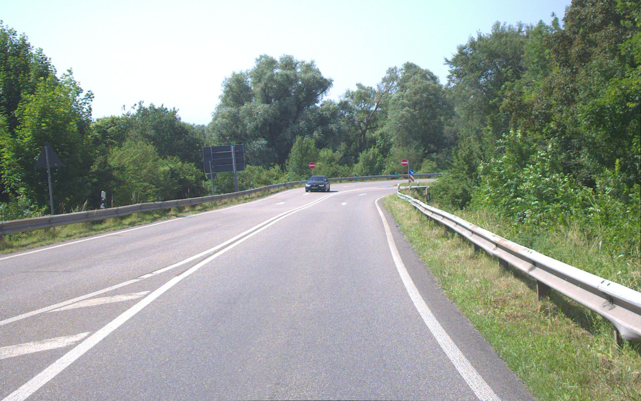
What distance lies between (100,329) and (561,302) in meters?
5.34

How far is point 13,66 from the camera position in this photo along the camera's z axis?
5089 centimetres

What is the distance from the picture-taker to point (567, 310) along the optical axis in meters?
12.9

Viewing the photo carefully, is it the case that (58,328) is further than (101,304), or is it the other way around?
(101,304)

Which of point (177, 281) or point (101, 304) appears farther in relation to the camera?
point (177, 281)

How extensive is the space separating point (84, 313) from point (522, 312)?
511 centimetres

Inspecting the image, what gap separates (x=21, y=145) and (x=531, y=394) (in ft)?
135

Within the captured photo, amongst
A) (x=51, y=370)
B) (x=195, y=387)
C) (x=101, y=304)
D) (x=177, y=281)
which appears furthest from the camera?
(x=177, y=281)

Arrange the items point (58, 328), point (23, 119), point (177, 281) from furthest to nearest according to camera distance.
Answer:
1. point (23, 119)
2. point (177, 281)
3. point (58, 328)

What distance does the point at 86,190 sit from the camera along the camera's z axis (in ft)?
153

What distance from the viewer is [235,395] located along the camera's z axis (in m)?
8.25

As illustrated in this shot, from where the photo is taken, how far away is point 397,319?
1297cm

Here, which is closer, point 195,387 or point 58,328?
point 195,387

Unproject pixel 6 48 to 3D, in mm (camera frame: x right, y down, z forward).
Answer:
(-14768, -6950, 54091)

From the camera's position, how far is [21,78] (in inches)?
1987

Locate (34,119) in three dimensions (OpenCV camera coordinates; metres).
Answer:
(-11.49, -3.11, 46.32)

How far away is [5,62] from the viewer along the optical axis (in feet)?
172

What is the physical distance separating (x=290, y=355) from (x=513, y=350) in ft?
6.53

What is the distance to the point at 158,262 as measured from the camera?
70.9 ft

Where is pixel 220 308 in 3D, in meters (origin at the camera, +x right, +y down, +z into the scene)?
(-1.21, 1.37, 14.08)

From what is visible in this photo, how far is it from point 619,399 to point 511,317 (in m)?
4.90

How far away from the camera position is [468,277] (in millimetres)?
17070

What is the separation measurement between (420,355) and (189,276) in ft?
28.2
